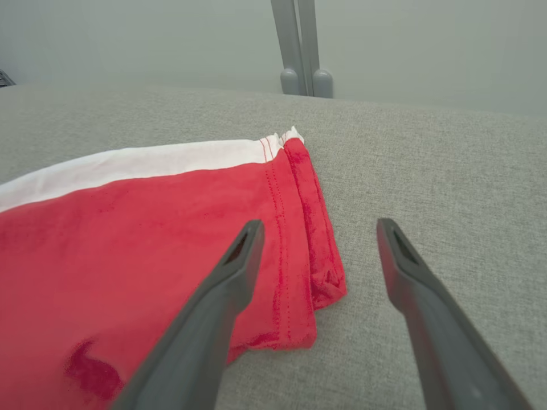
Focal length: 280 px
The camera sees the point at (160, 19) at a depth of 59.7 cm.
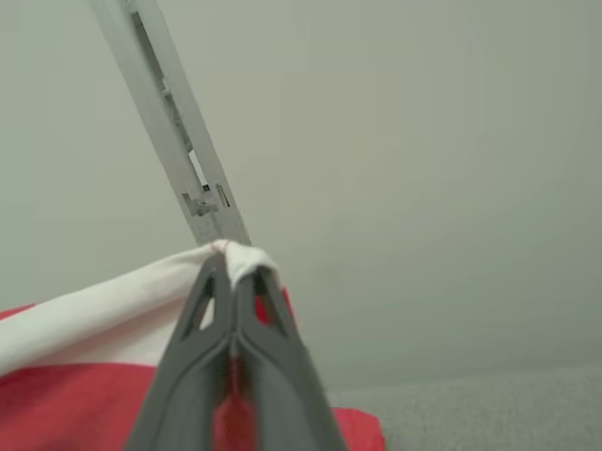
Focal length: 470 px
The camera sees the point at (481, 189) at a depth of 48.2 cm.
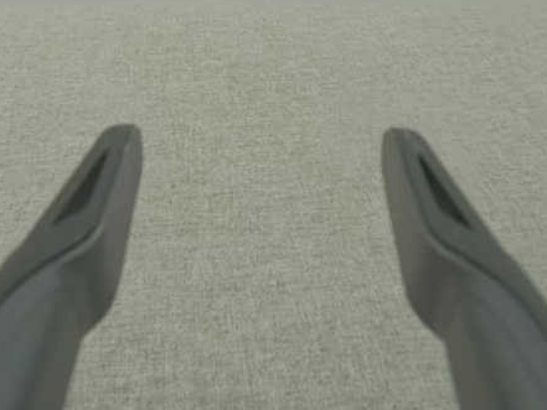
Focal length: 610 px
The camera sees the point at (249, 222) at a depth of 23.6 cm.
